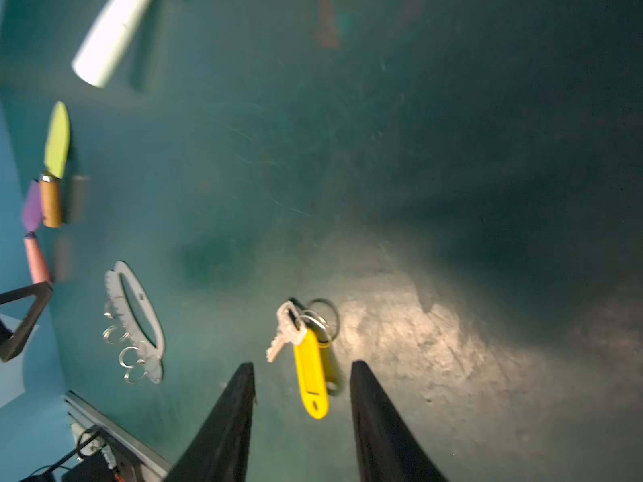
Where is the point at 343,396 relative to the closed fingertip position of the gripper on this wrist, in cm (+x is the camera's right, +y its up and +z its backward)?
(2.2, -4.4, -7.5)

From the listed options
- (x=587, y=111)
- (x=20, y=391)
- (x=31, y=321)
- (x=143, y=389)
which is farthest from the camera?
(x=20, y=391)

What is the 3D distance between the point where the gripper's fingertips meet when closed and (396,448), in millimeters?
46

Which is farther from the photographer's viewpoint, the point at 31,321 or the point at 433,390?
the point at 31,321

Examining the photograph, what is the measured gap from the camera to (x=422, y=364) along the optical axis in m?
0.14

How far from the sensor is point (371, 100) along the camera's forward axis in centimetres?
12.7

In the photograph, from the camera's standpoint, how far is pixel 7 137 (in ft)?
1.80

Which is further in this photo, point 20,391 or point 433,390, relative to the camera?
point 20,391

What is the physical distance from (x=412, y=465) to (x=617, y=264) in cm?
9.8

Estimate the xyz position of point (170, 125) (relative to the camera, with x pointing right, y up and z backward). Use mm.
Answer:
(-128, 92, -212)

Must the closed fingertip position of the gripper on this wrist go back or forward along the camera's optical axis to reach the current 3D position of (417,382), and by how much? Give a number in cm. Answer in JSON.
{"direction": "forward", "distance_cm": 4.8}

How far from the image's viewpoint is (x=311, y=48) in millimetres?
136

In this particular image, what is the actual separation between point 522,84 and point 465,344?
0.329 ft

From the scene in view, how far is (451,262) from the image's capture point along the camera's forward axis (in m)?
0.12

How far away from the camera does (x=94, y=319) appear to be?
41.0 centimetres

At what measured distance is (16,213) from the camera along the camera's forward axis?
55.3 centimetres

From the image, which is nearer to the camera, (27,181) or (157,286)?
(157,286)

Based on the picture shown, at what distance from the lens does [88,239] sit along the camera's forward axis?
365 millimetres

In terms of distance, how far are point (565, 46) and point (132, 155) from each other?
0.32 meters

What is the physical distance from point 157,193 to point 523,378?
0.28m

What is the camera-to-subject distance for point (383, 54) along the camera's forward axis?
12.0cm

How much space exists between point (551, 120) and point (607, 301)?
6.1 cm

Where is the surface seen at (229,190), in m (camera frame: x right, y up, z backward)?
(-0.067, 0.035, -0.190)

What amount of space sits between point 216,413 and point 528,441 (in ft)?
0.42

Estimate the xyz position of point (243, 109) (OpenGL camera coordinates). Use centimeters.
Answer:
(-5.1, 8.1, -16.8)

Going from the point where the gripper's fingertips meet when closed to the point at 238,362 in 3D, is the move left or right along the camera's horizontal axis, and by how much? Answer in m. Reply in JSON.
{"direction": "left", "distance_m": 0.060}

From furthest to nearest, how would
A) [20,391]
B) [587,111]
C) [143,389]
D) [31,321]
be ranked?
[20,391] → [143,389] → [31,321] → [587,111]
